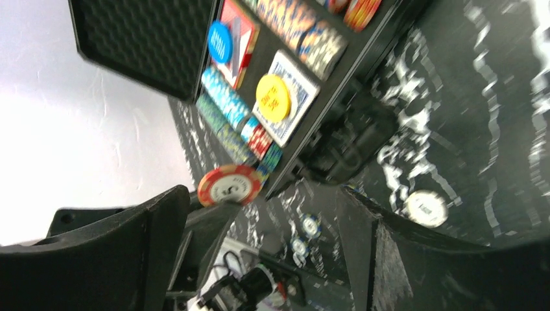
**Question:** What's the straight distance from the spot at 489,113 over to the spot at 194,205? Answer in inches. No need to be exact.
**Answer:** 9 in.

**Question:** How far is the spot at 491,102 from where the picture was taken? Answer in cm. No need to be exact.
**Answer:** 22 cm.

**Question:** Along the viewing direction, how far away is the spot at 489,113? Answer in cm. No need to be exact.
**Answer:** 23 cm.

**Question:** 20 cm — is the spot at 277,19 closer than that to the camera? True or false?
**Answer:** False.

